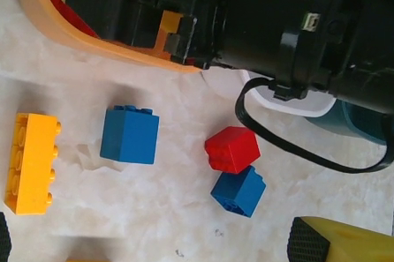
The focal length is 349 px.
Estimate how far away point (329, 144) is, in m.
0.480
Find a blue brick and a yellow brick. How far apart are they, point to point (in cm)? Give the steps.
Blue brick: pixel (130, 135), depth ≈ 26.0 cm
Yellow brick: pixel (34, 162), depth ≈ 21.9 cm
Difference in the image plane ≈ 6.0 cm
Depth difference = 26.0 − 21.9 = 4.1 cm
Straight-line distance = √(difference in the image plane² + depth difference²) = √(6.0² + 4.1²) = 7.3 cm
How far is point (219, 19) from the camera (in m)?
0.158
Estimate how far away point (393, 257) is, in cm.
6.9
